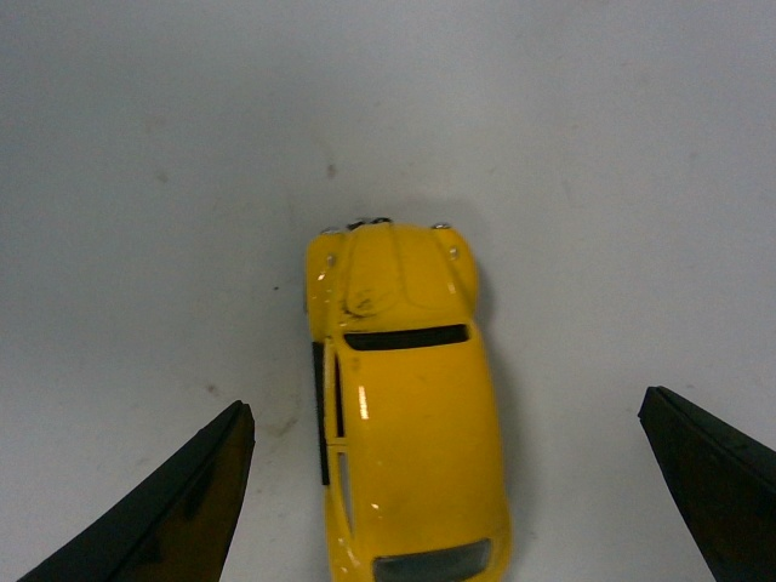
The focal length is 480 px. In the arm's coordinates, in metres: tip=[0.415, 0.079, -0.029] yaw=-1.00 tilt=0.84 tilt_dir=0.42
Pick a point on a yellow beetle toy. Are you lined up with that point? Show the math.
Yellow beetle toy: pixel (406, 424)
Going straight down, the gripper lands at: (423, 406)
Gap right in the image ~ -0.004 m
Gap up in the image ~ -0.004 m
Image right, in the arm's axes = (cos(yaw), sin(yaw)) = (cos(-1.00), sin(-1.00)) = (0.540, -0.841)
Image up, in the arm's axes = (-sin(yaw), cos(yaw)) = (0.841, 0.540)
Move = gap right * image right + gap up * image up = -0.004 * (0.540, -0.841) + (-0.004) * (0.841, 0.540) = (-0.006, 0.001) m
New position = tip + move = (0.415, 0.079) + (-0.006, 0.001) = (0.409, 0.080) m
Distance to move = sqrt((-0.006)**2 + 0.001**2) = 0.006 m
Lined up (within 0.02 m)? 0.006 < 0.02, so yes
